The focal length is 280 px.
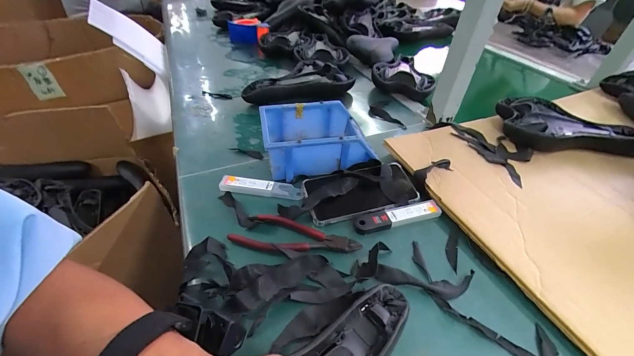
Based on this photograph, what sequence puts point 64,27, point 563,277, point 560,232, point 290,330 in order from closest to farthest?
point 290,330, point 563,277, point 560,232, point 64,27

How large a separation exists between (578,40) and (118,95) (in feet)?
5.483

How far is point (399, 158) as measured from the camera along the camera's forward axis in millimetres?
482

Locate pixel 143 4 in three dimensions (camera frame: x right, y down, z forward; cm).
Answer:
(-87.6, -87.6, 142.9)

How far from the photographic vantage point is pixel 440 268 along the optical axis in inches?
13.84

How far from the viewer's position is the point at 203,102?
2.172ft

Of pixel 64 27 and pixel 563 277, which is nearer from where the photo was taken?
pixel 563 277

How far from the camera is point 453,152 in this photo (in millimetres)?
510

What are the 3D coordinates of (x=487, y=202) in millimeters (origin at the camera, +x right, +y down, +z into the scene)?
(249, 36, 416)

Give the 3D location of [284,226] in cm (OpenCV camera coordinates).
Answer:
(-4.5, 6.7, 38.9)

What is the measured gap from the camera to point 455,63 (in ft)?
1.697

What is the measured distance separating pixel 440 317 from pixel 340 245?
0.442 feet

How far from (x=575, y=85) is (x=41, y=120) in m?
1.432

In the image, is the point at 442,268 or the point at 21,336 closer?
the point at 21,336

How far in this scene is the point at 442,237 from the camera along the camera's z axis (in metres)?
0.389

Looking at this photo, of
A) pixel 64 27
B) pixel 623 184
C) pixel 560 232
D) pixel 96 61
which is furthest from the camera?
pixel 64 27

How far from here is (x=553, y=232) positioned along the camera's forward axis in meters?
0.390

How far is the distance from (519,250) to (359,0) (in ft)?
2.830

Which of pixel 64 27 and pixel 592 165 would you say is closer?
pixel 592 165

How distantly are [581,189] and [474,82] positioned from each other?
4.449 ft

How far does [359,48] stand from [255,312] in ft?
2.613

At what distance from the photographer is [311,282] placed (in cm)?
33.3

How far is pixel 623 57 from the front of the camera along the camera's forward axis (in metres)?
0.709
